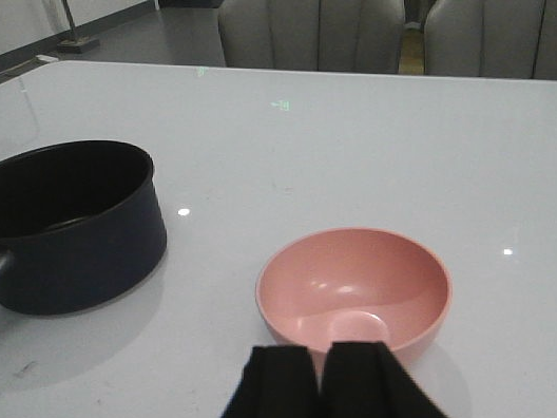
Q: The pot seen at (70, 232) — how far ahead of the fingertips along the approach axis?
(A) 265 mm
(B) 428 mm
A: A
Q: Work out how far left or right the pot seen at (70, 232) is from the claw.
(A) 180 mm left
(B) 180 mm right
A: A
Q: Compared with the jaws, is the pink bowl seen at (339, 284) on the left or the right?
(A) right
(B) left
A: A
